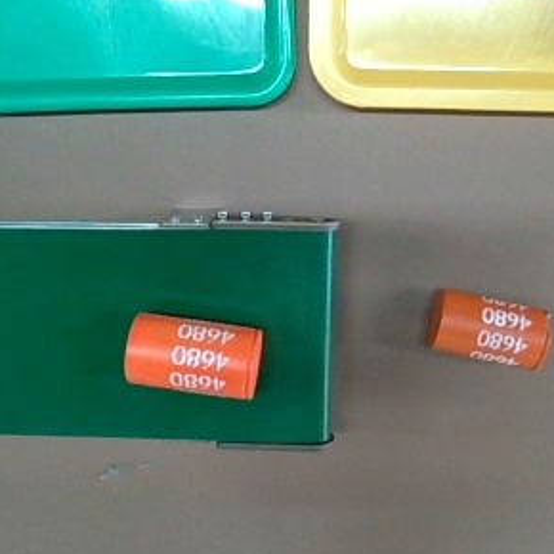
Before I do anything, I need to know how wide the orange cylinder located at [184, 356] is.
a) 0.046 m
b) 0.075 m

a) 0.046 m

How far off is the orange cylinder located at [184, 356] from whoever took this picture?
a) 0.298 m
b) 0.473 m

b) 0.473 m

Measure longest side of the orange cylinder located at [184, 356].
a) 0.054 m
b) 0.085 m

b) 0.085 m

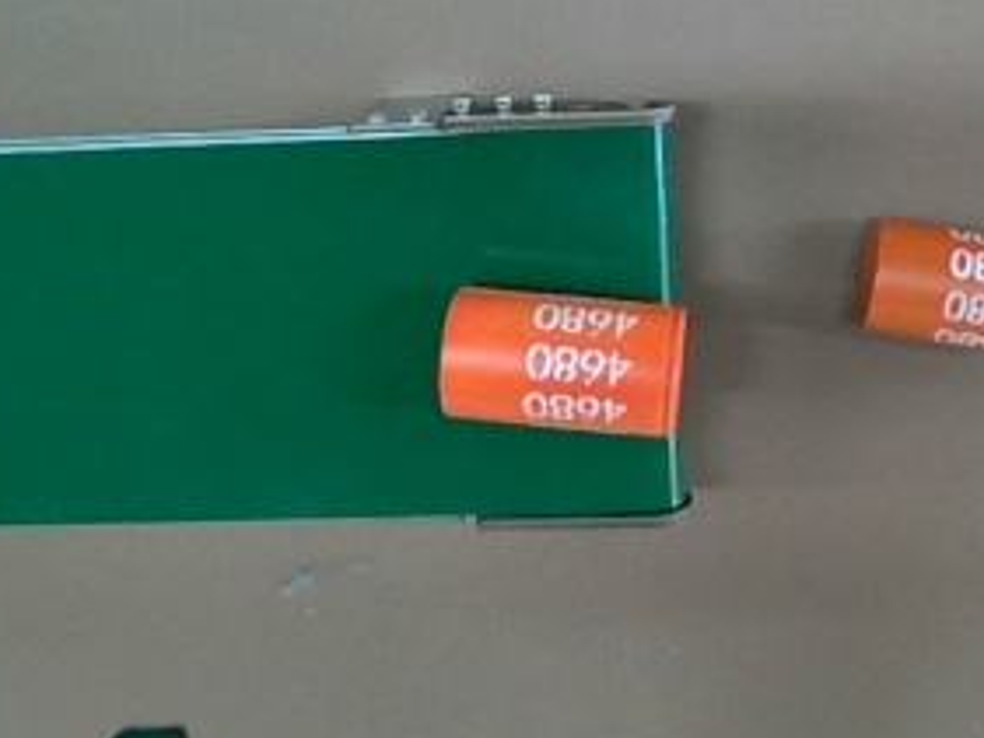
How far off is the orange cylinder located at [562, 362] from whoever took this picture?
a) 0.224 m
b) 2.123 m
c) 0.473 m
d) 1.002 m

c) 0.473 m

